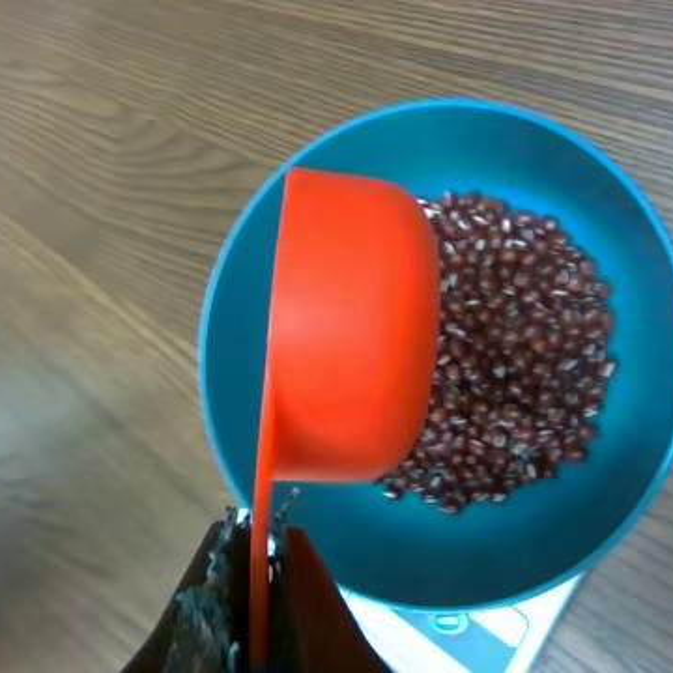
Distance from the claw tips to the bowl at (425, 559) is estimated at 142 mm.
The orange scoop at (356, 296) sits 97 mm from the camera.
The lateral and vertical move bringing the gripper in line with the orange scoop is 13 mm to the right and 36 mm up.
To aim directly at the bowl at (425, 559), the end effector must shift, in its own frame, down.
